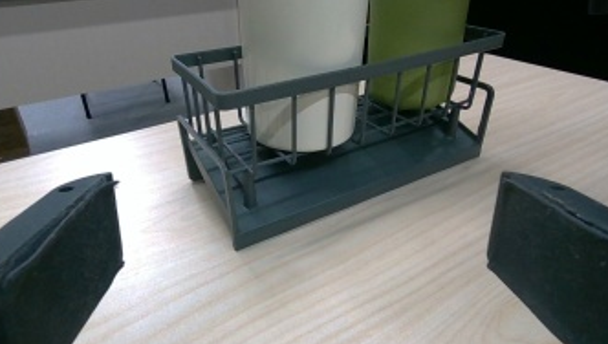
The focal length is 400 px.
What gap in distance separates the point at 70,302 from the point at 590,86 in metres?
0.606

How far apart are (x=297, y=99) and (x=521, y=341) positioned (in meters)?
0.167

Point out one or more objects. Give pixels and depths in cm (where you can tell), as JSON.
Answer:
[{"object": "tumbler", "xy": [301, 39], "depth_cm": 21.8}, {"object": "wire basket", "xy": [325, 88]}, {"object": "bottle", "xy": [420, 21], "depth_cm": 28.1}]

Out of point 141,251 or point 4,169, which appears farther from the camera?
point 4,169

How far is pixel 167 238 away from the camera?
0.827 ft

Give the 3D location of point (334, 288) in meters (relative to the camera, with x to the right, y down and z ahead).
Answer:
(0.016, 0.064, 0.222)

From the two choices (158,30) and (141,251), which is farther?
(158,30)

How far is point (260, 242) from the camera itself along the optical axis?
0.252 meters

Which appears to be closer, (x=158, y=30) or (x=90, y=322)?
(x=90, y=322)

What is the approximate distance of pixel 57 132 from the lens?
1791 mm

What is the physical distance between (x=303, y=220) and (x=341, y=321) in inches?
3.00

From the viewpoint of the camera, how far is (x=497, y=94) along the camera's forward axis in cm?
48.7

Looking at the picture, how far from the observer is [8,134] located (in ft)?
5.153

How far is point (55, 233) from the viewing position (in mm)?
65

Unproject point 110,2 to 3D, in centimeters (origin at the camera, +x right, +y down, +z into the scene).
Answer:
(-65.5, -57.5, 126.8)

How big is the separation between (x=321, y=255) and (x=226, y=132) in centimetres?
11.5

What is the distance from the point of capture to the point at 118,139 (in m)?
0.375

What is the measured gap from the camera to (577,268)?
0.076 meters
